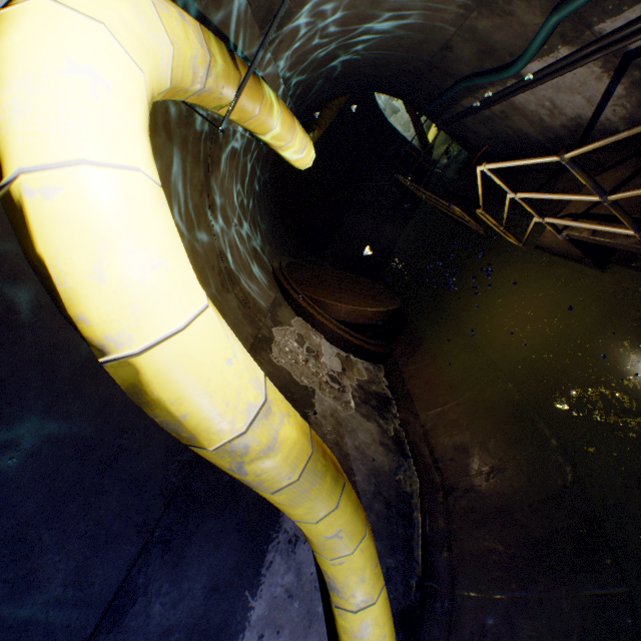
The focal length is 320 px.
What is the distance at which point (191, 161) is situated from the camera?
3.13m

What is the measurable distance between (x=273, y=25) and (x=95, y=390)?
2.65m

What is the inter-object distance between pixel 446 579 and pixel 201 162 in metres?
4.89

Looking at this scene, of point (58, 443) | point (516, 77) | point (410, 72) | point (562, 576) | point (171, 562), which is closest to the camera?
point (58, 443)

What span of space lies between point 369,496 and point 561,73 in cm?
510

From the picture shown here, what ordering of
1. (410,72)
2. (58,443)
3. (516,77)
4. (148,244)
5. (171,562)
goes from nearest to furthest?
(148,244) → (58,443) → (171,562) → (516,77) → (410,72)

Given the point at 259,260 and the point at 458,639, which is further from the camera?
the point at 259,260

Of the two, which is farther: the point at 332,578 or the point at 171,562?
the point at 171,562

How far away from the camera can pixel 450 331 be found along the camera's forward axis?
19.9 feet

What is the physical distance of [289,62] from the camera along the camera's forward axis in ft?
13.9

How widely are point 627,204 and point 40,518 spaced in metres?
5.35

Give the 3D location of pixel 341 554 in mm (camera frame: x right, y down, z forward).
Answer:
(130, 1476, 2023)

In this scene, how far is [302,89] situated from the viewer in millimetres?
5672

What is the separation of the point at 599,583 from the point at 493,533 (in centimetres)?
85

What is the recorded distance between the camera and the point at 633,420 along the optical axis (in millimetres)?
3004

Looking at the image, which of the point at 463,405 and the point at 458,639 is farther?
the point at 463,405

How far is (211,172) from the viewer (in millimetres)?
3699

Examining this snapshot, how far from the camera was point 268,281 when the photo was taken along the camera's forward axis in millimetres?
5492

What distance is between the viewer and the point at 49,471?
1872 mm

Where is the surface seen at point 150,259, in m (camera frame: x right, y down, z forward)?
(-0.51, -0.18, 0.96)

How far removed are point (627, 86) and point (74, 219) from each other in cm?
505

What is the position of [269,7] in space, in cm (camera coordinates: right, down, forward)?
(-46, -282, 289)

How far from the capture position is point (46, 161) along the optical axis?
0.83m
